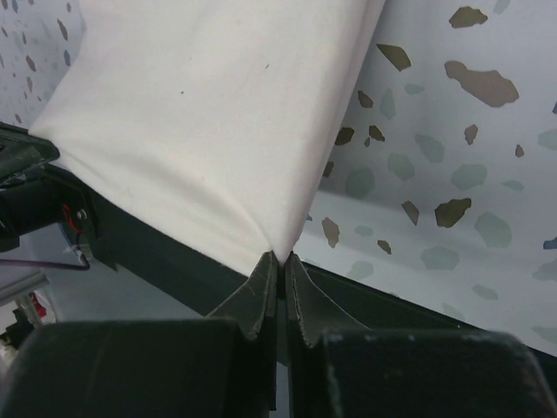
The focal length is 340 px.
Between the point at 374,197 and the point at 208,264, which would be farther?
the point at 208,264

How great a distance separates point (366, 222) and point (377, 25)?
0.10 metres

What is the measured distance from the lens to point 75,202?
44.5 cm

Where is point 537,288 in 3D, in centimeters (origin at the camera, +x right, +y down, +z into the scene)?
(11.8, 3.5, 15.8)

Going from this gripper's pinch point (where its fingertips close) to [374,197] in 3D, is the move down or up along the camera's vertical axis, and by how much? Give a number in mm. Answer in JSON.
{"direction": "up", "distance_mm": 27}

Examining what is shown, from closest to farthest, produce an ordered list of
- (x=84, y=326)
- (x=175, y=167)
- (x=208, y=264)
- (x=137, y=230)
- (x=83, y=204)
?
(x=84, y=326) < (x=175, y=167) < (x=208, y=264) < (x=137, y=230) < (x=83, y=204)

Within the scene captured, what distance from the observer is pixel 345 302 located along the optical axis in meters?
0.23

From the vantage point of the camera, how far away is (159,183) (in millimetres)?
221

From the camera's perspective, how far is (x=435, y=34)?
0.468ft

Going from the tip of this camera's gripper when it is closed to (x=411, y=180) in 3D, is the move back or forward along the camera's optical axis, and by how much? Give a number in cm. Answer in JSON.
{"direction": "forward", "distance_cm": 2.5}

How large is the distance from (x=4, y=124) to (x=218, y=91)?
0.18m

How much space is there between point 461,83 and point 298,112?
0.240ft

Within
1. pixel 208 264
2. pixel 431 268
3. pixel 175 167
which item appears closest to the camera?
pixel 431 268

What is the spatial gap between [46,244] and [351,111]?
66.2 centimetres

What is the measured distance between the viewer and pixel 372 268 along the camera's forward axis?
21.2 centimetres

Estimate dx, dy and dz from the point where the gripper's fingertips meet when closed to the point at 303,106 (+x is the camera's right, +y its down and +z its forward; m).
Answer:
(0.010, -0.070, 0.017)

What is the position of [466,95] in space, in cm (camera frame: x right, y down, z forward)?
(7.8, -5.1, 14.5)

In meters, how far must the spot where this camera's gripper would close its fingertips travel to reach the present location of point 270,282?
0.05

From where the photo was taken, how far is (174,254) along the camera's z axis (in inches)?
13.66

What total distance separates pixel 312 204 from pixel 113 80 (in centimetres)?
17.6

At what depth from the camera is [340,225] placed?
0.701 ft

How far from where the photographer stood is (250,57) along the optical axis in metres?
0.19

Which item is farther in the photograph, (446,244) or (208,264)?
(208,264)

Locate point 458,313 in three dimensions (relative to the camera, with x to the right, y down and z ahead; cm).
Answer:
(9.6, 5.5, 18.8)

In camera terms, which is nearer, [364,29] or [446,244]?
[364,29]

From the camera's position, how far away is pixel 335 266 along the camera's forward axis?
9.04 inches

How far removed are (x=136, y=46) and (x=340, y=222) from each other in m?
0.19
